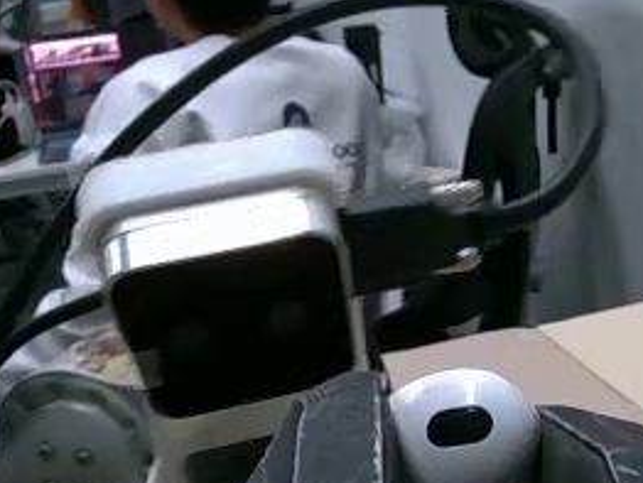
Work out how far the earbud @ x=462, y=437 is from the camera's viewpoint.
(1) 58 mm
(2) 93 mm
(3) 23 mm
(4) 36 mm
(2) 93 mm
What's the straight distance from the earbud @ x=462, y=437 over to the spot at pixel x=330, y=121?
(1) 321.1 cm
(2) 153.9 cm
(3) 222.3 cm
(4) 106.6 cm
(4) 106.6 cm
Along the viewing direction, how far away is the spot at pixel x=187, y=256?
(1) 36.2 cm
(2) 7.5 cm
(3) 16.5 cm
(3) 16.5 cm
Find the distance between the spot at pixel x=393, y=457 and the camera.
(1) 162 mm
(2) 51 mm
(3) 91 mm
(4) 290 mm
(3) 91 mm
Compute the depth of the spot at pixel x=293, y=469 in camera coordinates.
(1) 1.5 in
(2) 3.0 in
(2) 3.0 in
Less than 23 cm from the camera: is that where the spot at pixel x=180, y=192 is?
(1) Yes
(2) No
(1) Yes
